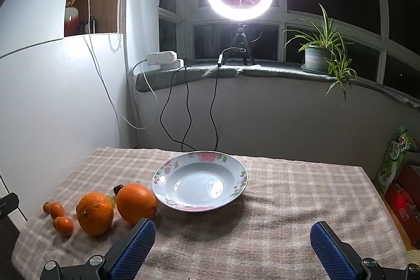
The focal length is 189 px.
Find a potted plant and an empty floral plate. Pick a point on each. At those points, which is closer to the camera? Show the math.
Potted plant: at (316, 56), depth ≈ 56.6 cm
Empty floral plate: at (169, 170), depth ≈ 37.0 cm
Compare the depths: 37.0 < 56.6
Answer: empty floral plate
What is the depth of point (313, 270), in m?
0.212
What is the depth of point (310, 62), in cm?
60.0
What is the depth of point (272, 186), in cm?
36.8
